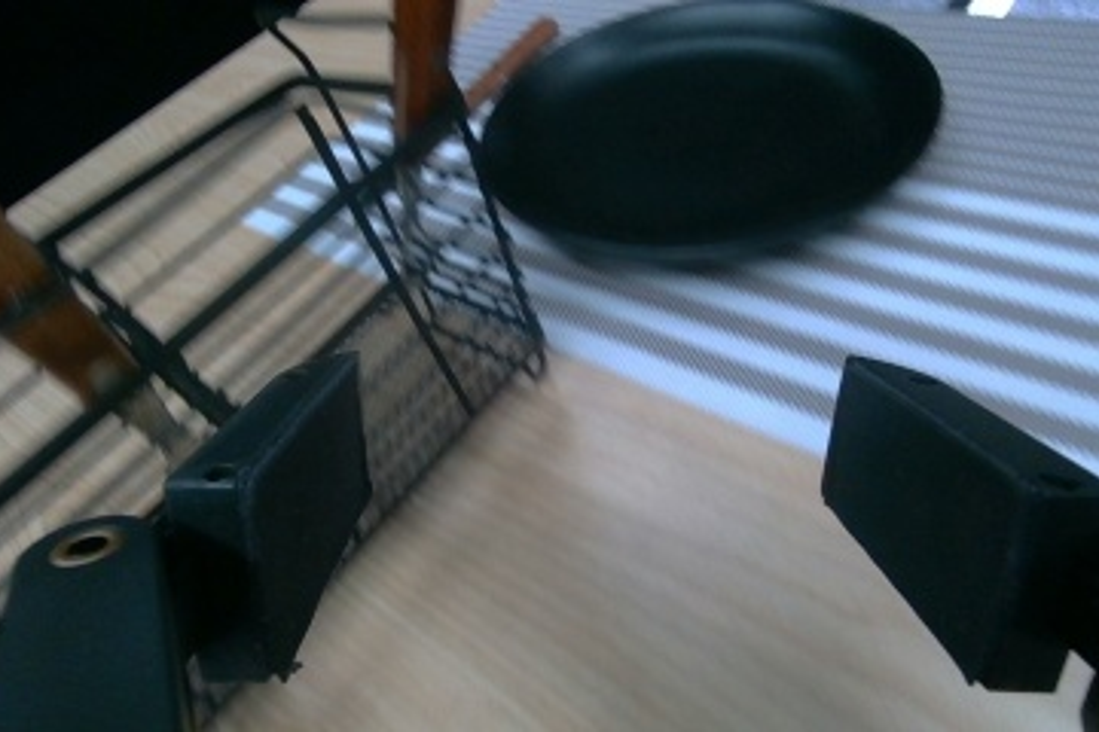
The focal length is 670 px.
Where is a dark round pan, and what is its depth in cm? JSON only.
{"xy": [718, 123], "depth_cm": 33.4}
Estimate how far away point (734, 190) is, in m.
0.302
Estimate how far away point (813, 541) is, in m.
0.208
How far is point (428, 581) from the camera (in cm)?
22.8
